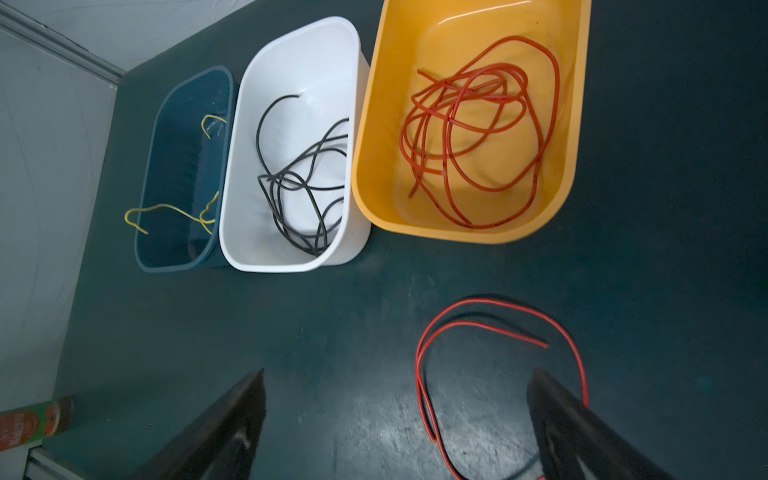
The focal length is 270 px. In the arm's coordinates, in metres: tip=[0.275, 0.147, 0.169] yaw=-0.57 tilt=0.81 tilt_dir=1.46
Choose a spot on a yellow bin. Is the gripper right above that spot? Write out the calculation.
Yellow bin: pixel (433, 35)
Spot straight below the gripper: (470, 335)
Error right in the picture ≈ -0.018 m
Error up in the picture ≈ 0.285 m
Picture right, in the arm's axes = (cos(yaw), sin(yaw)) = (cos(-0.57), sin(-0.57)) = (0.842, -0.540)
Picture up, in the arm's axes = (-sin(yaw), cos(yaw)) = (0.540, 0.842)
Move = error right × picture right + error up × picture up = -0.018 × (0.842, -0.540) + 0.285 × (0.540, 0.842) = (0.139, 0.250) m
Goal = tip + move = (0.275, 0.147) + (0.139, 0.250) = (0.414, 0.397) m
Distance to move = √(0.139² + 0.250²) = 0.286 m
Lined up (within 0.02 m)? 0.286 ≥ 0.02, so no
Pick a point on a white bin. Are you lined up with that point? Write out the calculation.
White bin: pixel (313, 64)
Spot straight below the gripper: (470, 335)
Error right in the picture ≈ -0.161 m
Error up in the picture ≈ 0.288 m
Picture right, in the arm's axes = (cos(yaw), sin(yaw)) = (cos(-0.57), sin(-0.57)) = (0.842, -0.540)
Picture up, in the arm's axes = (-sin(yaw), cos(yaw)) = (0.540, 0.842)
Move = error right × picture right + error up × picture up = -0.161 × (0.842, -0.540) + 0.288 × (0.540, 0.842) = (0.020, 0.329) m
Goal = tip + move = (0.275, 0.147) + (0.020, 0.329) = (0.295, 0.476) m
Distance to move = √(0.020² + 0.329²) = 0.330 m
Lined up (within 0.02 m)? 0.330 ≥ 0.02, so no
